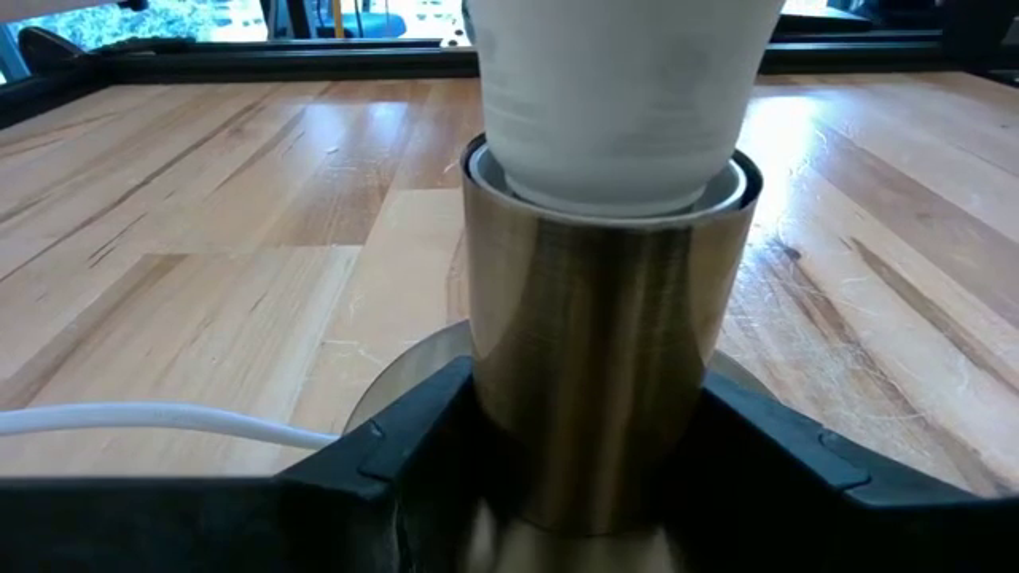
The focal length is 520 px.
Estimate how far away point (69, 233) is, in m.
0.230
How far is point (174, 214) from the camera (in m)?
0.244
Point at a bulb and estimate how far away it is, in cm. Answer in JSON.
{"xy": [616, 78], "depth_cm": 5.3}
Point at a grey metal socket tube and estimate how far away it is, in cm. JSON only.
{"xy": [599, 292], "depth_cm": 6.6}
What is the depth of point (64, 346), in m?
0.167
